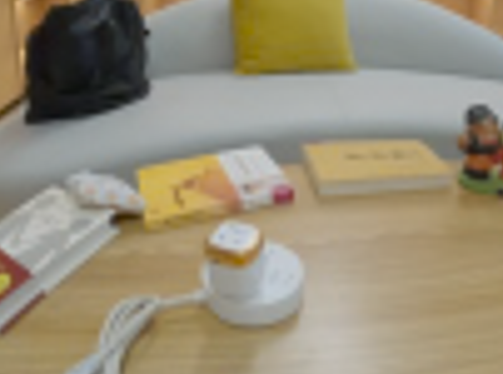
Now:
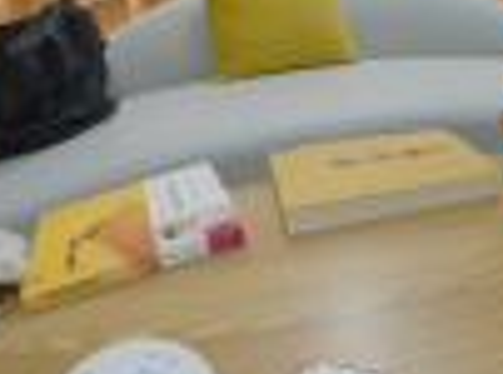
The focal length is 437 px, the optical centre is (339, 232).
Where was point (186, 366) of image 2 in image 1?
[282, 253]
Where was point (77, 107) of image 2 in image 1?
[120, 84]
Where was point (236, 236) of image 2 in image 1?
[289, 194]
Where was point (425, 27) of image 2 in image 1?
[415, 46]
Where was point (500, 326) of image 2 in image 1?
[440, 254]
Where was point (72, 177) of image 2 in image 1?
[126, 143]
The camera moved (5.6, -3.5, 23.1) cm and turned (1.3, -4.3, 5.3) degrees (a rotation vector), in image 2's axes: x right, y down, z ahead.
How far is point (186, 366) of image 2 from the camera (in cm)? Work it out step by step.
Match in image 1: (282, 253)
Lens distortion: too large to triangulate
Depth ≈ 20.8 cm
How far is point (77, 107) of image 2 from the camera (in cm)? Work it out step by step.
Match in image 1: (120, 84)
Lens distortion: too large to triangulate
Depth ≈ 82.4 cm
